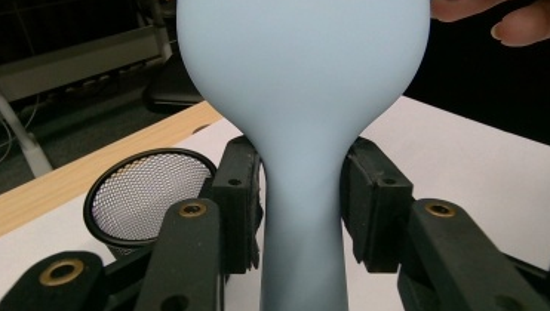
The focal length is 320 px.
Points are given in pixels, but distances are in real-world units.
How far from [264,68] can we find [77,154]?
1628 millimetres

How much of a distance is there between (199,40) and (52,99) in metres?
2.146

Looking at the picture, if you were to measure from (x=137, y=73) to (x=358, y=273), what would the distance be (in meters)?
2.127

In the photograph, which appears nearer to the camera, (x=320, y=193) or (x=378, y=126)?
(x=320, y=193)

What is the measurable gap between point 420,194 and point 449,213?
293mm

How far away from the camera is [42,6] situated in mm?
1406

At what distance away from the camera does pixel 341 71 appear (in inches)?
3.08

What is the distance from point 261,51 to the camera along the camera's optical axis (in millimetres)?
80

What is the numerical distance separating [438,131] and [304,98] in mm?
407

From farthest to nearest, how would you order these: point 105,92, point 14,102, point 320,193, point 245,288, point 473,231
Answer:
point 105,92
point 14,102
point 245,288
point 320,193
point 473,231

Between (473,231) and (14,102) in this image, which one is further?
(14,102)

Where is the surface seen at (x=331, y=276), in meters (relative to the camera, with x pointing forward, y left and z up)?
(0.084, -0.015, -0.032)

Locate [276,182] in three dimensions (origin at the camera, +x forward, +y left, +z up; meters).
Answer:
(0.089, 0.000, -0.008)

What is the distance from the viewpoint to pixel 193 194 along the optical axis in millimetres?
260

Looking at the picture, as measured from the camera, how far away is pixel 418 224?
0.226 feet

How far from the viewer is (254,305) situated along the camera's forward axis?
0.825ft

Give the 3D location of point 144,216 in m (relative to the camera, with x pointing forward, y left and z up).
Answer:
(0.266, 0.108, -0.051)

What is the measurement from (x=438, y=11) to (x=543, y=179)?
33.4cm

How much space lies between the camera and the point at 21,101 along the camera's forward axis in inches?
64.53

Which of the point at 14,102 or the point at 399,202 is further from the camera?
the point at 14,102

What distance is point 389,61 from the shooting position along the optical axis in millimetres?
79

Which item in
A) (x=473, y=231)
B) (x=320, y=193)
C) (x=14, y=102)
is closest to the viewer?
(x=473, y=231)

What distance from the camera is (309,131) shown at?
0.278 feet
